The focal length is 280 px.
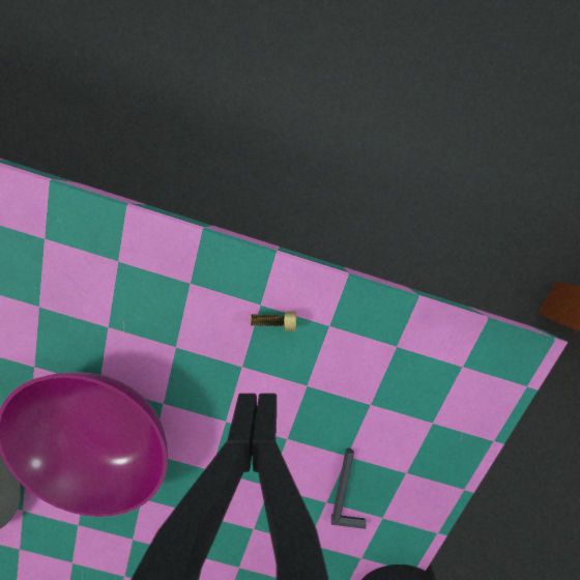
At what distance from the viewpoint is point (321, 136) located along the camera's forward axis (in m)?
0.879

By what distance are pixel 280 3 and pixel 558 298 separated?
124.7cm

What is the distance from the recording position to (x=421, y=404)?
247 millimetres

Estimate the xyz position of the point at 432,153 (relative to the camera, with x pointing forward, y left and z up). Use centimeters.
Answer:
(88.1, -44.3, 42.3)

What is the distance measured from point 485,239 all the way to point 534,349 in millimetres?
868

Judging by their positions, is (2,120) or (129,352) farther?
(2,120)

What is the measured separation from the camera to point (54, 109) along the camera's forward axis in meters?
0.886

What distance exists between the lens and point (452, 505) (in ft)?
0.898

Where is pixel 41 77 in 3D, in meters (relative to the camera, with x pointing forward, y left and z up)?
(0.865, 0.757, 0.649)

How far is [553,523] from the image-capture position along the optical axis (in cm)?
123.5

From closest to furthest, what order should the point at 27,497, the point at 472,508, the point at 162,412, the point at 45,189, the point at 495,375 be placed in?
the point at 45,189
the point at 495,375
the point at 162,412
the point at 27,497
the point at 472,508

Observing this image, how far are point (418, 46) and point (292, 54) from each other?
14.25 inches

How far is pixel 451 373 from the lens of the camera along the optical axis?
23.8cm

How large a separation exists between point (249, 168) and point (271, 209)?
147 mm

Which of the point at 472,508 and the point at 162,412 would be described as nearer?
the point at 162,412

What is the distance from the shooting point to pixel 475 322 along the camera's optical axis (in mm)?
226

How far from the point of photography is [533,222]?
36.29 inches
